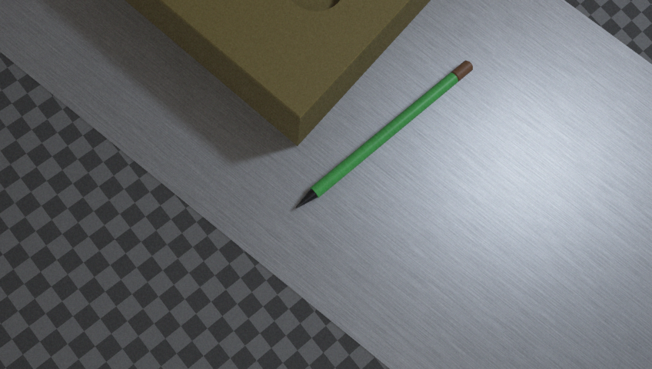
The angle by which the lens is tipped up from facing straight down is 13 deg.
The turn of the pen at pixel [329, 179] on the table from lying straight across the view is 41 deg.
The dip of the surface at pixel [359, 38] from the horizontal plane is 0 deg.
